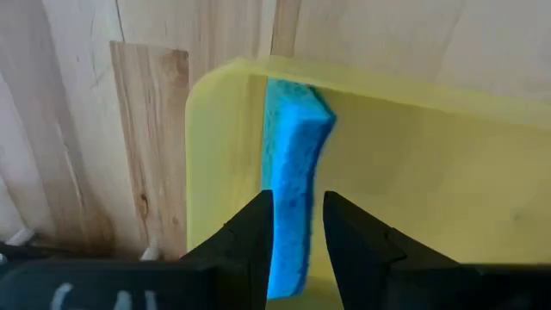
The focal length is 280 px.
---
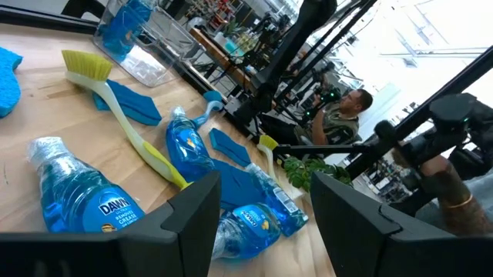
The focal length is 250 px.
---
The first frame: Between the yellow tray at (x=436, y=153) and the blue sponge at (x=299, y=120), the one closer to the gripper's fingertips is the blue sponge.
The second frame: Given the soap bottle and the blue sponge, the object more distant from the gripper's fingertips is the blue sponge.
